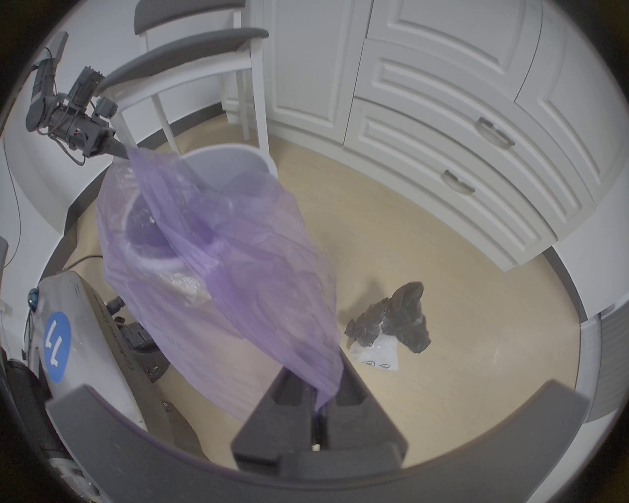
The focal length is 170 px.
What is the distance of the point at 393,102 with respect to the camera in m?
0.348

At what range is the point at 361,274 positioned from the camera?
0.404 metres

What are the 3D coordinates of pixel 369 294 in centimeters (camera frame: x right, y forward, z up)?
(13.0, 38.0, -9.8)

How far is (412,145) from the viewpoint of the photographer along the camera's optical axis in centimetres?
40.8

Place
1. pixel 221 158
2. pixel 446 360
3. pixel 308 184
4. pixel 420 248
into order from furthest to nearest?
pixel 308 184 > pixel 420 248 > pixel 446 360 > pixel 221 158

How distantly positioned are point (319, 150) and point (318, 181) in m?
0.196

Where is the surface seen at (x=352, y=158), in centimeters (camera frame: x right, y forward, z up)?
(14.3, 58.4, 35.1)

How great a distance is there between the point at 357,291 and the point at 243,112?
2.670ft

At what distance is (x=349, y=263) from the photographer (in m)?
0.415

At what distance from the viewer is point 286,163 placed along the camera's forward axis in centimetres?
60.4

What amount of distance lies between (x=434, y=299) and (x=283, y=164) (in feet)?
2.199

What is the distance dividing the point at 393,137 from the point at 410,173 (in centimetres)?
12.9

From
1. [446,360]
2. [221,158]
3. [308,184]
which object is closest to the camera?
[221,158]

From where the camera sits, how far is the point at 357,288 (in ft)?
1.263

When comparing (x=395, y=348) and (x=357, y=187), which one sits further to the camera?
(x=357, y=187)

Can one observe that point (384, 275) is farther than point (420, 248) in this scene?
No

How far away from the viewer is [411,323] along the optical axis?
205mm

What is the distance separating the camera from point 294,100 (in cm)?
50.9

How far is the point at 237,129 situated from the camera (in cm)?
75.1

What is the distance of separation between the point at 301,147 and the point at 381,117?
1.246 feet

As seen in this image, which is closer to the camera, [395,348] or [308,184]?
[395,348]

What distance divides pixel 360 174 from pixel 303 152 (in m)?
0.255

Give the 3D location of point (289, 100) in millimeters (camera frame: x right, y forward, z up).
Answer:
(-96, 519, 588)
